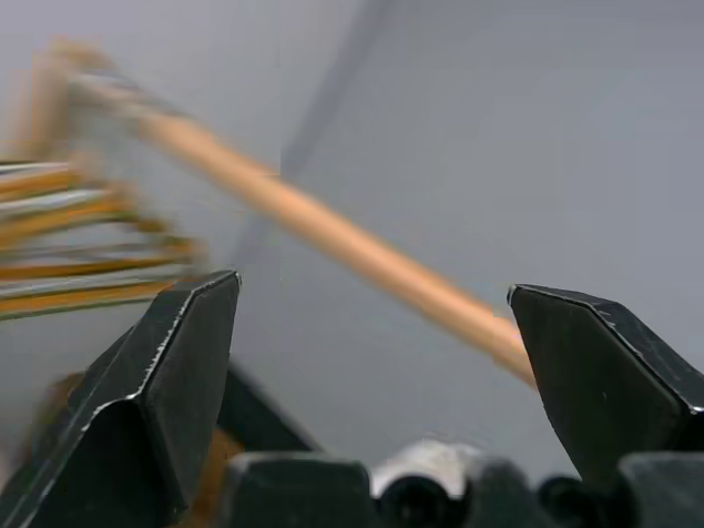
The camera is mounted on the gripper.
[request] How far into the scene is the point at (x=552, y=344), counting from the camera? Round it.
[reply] 9 centimeters
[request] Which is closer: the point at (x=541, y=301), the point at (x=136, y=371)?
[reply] the point at (x=136, y=371)
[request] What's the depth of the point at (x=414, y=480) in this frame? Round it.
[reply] 6 centimeters
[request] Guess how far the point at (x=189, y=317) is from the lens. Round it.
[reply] 7 centimeters
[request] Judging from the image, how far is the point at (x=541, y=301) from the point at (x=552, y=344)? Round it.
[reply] 1 centimeter
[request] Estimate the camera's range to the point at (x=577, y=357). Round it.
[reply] 8 centimeters
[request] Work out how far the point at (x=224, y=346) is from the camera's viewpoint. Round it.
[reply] 9 centimeters
